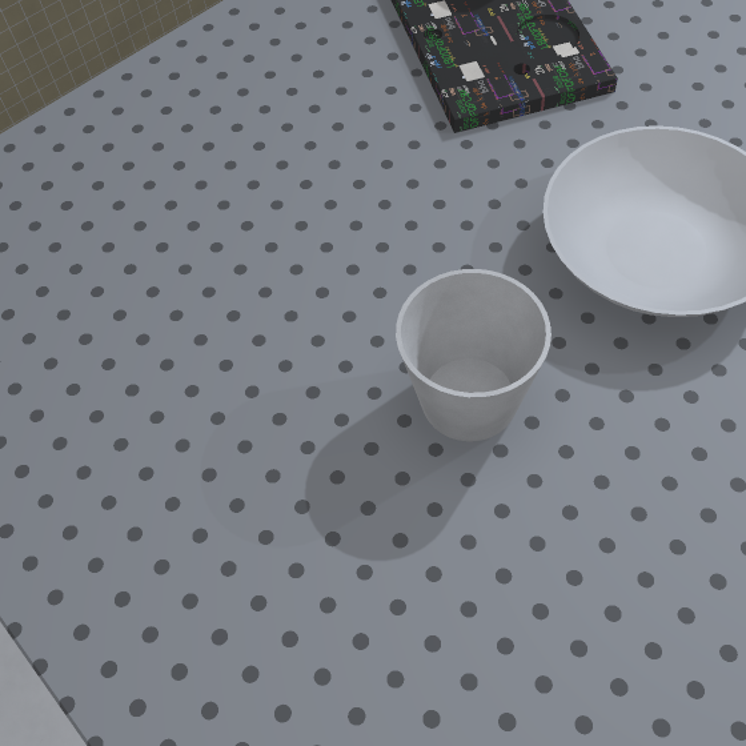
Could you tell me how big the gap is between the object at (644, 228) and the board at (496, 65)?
8.1 cm
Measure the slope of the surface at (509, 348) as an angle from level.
80°
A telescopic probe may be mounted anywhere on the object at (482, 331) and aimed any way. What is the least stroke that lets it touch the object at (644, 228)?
5.8 cm
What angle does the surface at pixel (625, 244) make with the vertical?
90°
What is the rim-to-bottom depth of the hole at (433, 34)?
0.6 cm
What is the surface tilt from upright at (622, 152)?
35°
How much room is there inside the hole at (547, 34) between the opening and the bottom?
0.4 cm
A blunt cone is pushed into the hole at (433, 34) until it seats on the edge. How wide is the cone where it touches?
1.6 cm
